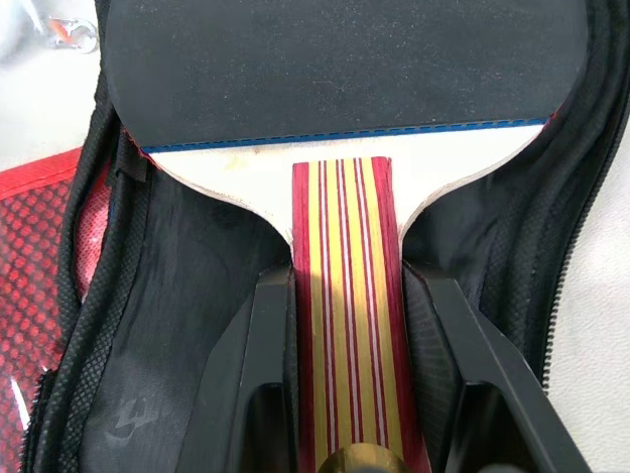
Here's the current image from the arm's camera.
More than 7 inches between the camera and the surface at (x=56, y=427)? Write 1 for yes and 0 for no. 0
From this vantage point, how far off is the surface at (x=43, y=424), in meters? 0.11 meters.
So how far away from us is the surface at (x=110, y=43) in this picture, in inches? 5 inches.
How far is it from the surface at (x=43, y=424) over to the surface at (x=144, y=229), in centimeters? 6 centimeters.
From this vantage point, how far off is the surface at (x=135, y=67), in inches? 5 inches.
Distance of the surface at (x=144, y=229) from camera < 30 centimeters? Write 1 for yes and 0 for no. 1
